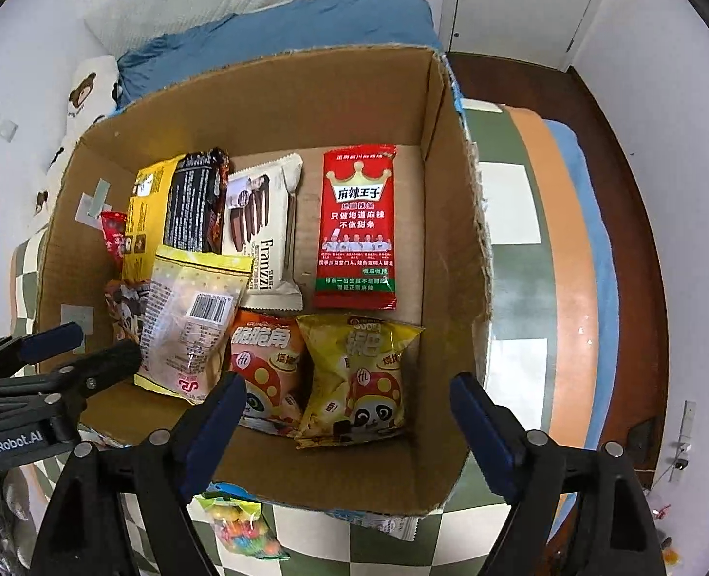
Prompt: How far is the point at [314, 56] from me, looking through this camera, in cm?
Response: 14.3

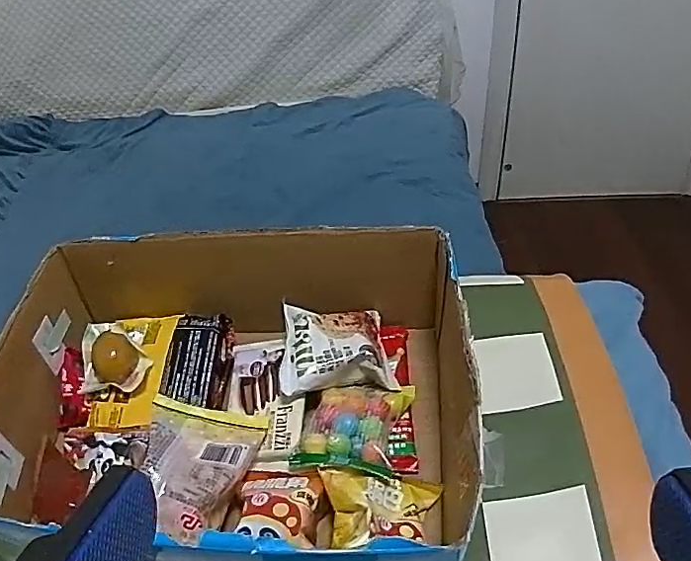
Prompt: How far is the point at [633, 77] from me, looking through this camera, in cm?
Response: 175.1

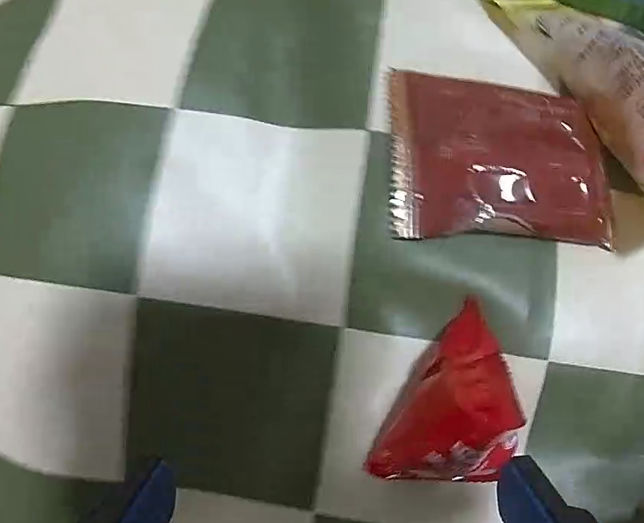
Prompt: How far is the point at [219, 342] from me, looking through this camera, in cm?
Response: 11.3

